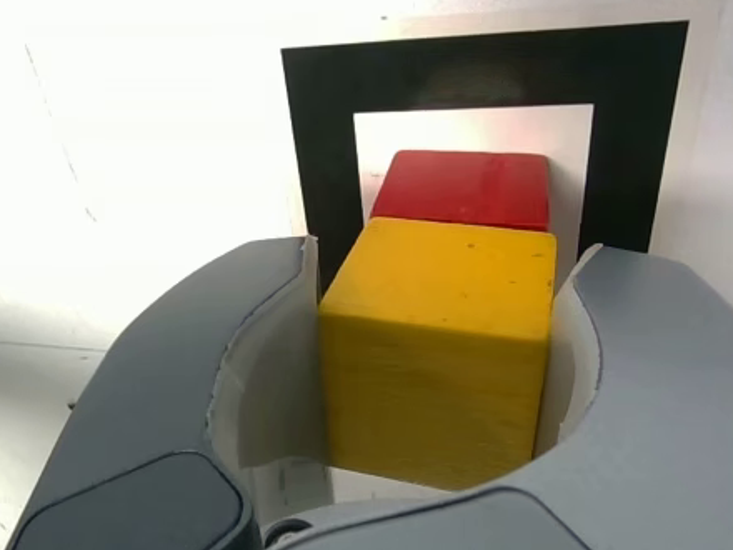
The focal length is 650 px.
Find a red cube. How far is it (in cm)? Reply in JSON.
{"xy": [465, 189], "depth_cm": 15.3}
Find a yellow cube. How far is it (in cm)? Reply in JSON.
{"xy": [437, 350], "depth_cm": 10.5}
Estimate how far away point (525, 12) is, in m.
0.153
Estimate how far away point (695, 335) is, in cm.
8.0
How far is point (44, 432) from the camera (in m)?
0.303
